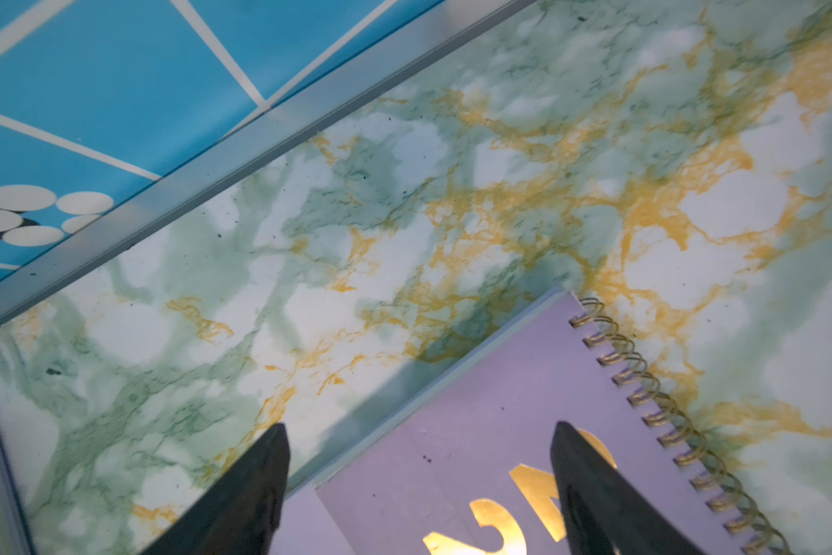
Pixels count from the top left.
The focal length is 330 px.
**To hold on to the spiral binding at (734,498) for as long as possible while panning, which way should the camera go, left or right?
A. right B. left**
A

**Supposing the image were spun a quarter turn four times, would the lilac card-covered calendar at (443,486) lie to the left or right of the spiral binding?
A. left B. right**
A

